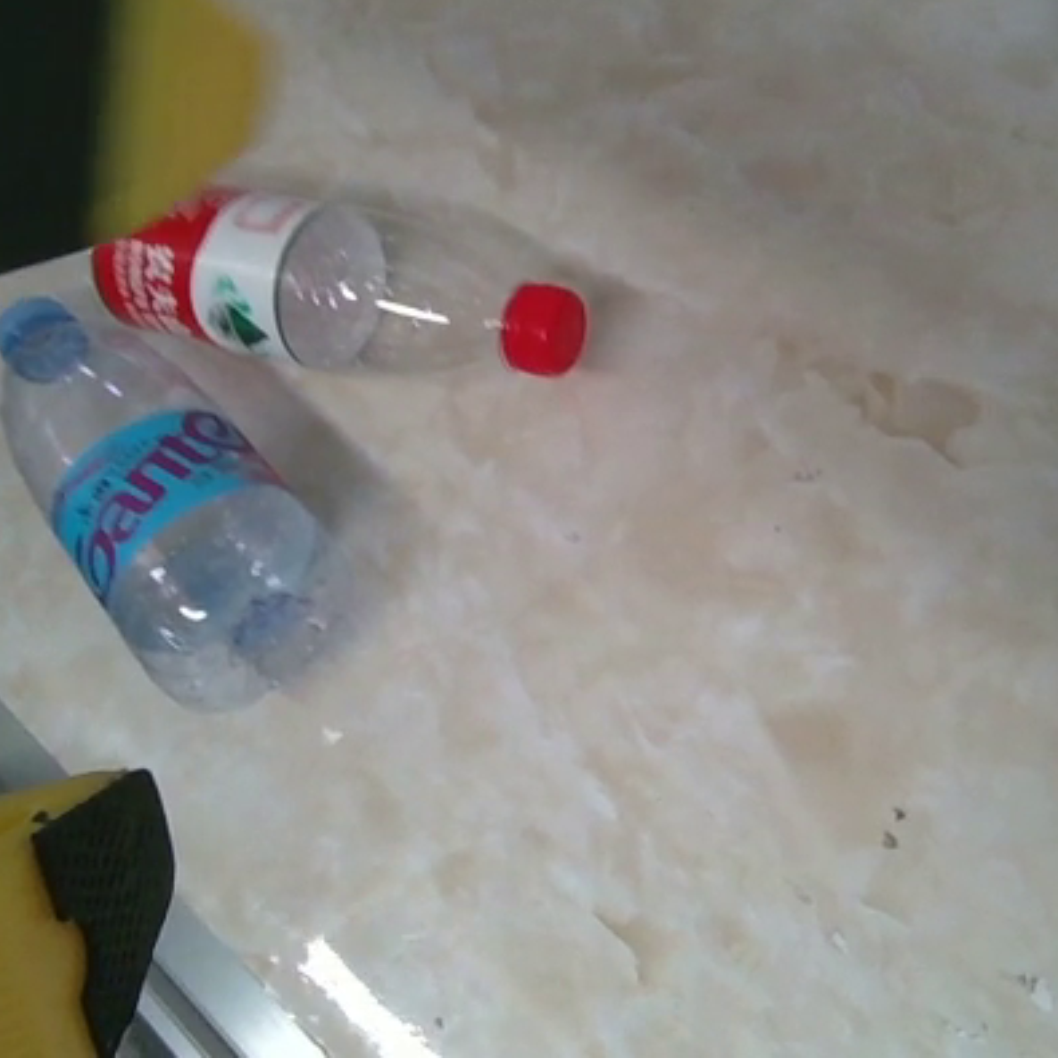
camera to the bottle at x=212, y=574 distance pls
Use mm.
roughly 326 mm
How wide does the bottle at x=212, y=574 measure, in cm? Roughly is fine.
roughly 6 cm
